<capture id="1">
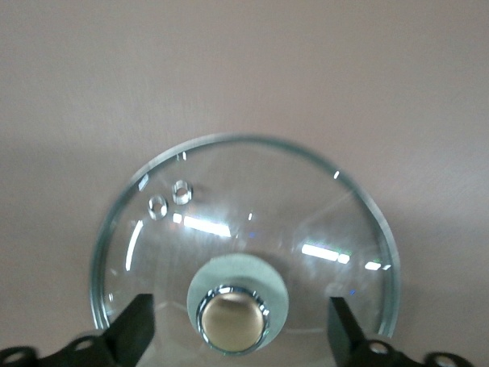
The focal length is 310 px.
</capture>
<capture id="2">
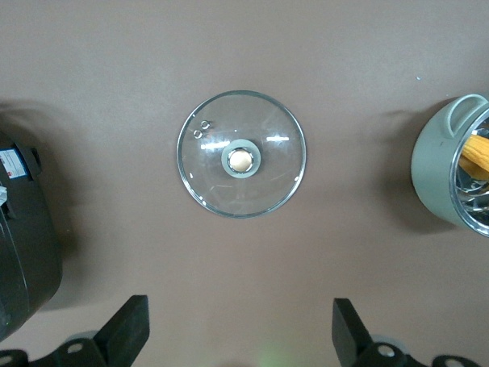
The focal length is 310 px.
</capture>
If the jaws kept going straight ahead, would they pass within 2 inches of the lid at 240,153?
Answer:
nope
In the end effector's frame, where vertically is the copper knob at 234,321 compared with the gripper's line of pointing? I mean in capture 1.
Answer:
down by 0.5 inches
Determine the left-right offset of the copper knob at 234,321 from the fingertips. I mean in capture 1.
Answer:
left by 0.2 inches
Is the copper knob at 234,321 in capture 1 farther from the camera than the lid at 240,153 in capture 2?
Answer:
nope
